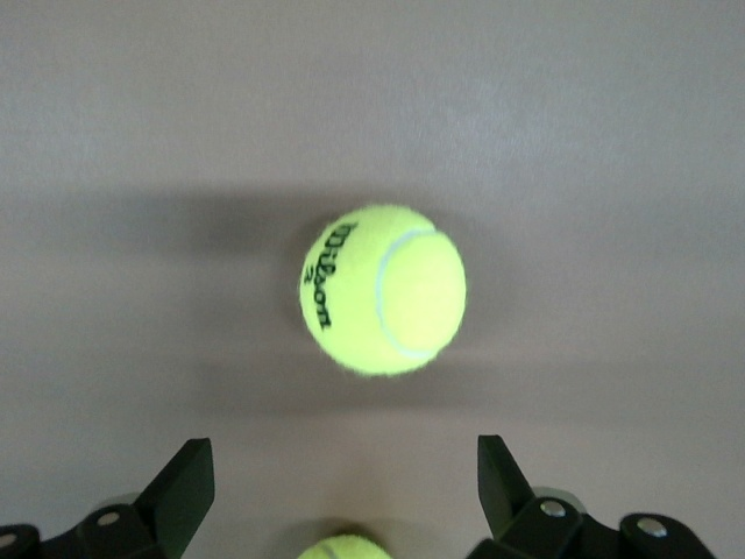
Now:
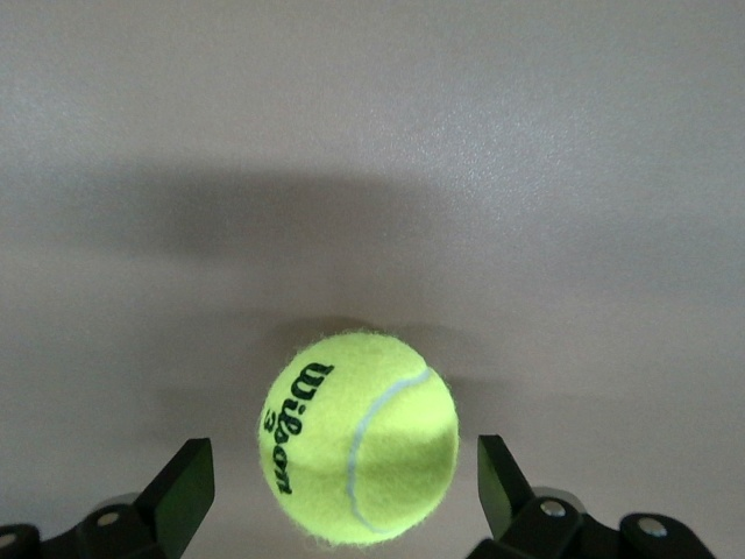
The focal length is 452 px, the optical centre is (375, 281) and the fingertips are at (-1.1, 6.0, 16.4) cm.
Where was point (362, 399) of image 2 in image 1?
[383, 241]
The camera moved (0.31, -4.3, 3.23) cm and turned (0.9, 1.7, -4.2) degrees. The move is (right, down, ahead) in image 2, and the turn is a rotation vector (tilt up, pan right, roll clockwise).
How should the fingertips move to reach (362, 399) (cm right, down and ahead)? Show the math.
Match in image 1: (383, 241)
Lens distortion: small
With the camera's turn undone = (383, 241) rotated by (-0.9, -1.7, 4.2) degrees = (372, 248)
Parallax in y = 248 - 399 = -151 px
Pixels from centre = 248 - 281 = -33 px
Depth = (focal length × move down - pixels from centre × move ahead) / parallax = (452 × (-4.3) - (-33) × 3.23) / (-151) = (-1943.6 - (-106.59)) / (-151) = -1837.01 / (-151) = 12.2 cm
Right of the camera = (x - centre x) × depth / focal length = (362 - 375) × 12.2 / 452 = -0.4 cm
Down from the camera = (y - centre y) × depth / focal length = (399 - 281) × 12.2 / 452 = 3.2 cm
From the fingertips = (right, down, depth) - fingertips = (-0.4, 3.2, 12.2) - (-1.1, 6.0, 16.4) = (0.7, -2.8, -4.2) cm
Between the fingers? no
